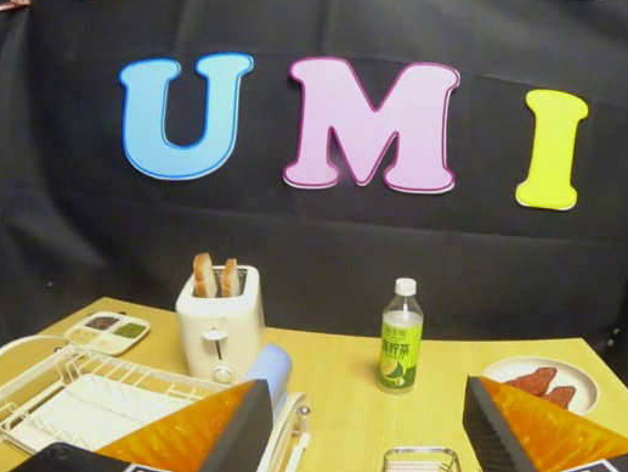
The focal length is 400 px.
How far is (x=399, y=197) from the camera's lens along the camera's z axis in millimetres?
756

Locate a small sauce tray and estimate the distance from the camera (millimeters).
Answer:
[106, 330], 692 millimeters

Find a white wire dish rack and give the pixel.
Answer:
(72, 395)

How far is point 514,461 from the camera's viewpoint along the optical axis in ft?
0.251

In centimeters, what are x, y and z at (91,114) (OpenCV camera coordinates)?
(-51.9, -30.3, 76.7)

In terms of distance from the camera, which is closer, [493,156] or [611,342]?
[493,156]

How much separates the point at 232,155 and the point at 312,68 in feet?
0.815

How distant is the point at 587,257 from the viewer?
0.766 meters

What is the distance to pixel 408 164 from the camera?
29.12 inches

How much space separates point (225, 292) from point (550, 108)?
76.2 cm

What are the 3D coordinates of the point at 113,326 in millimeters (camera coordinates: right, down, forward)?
(-410, 208, 712)

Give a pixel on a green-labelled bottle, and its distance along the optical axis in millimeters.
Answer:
(400,352), 533 millimeters

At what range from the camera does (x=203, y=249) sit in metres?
0.816

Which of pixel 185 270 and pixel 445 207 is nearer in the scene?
pixel 445 207

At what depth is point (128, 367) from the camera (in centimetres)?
50.7

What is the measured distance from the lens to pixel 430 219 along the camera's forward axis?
0.762 metres

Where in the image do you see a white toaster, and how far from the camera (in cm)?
(219, 330), 53.1 cm

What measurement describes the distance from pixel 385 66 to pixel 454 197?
332 millimetres

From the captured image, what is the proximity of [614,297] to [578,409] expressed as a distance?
1.707 feet

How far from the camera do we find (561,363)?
0.552 meters
